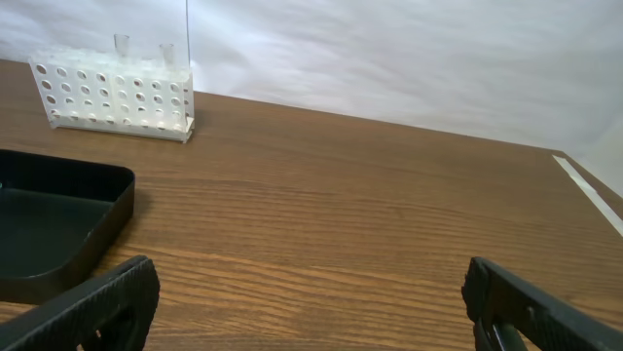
Tell me if the black tray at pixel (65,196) is further right than the fingers. Return a boolean.
False
How far do the fingertips need to slide left or right to match up with the white perforated plastic rack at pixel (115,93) in centimetres?
left 26.2
What is the projected distance from the fingertips to the black tray along the approach direction in centimetres? Digits only.
20.2
How much more must the gripper move forward for its fingers to be level with the white perforated plastic rack in centimetres? Digits only.
34.1
